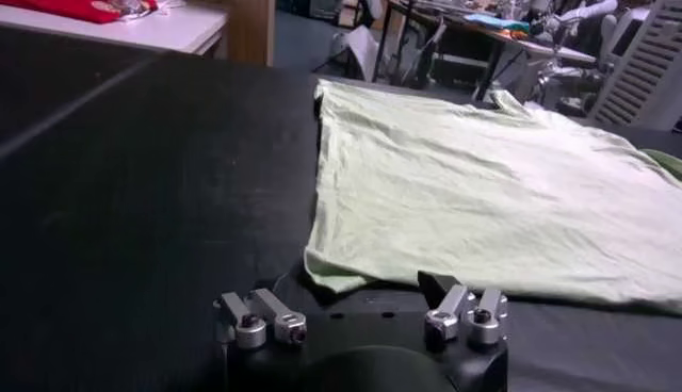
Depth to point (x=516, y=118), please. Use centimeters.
~61.5 cm.

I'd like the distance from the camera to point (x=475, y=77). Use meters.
~3.815 m.

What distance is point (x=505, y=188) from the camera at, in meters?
~0.403 m.

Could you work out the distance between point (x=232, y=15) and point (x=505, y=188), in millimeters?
~1028 mm.

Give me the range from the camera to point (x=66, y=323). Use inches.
~7.6 in.

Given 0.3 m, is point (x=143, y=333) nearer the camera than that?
Yes.

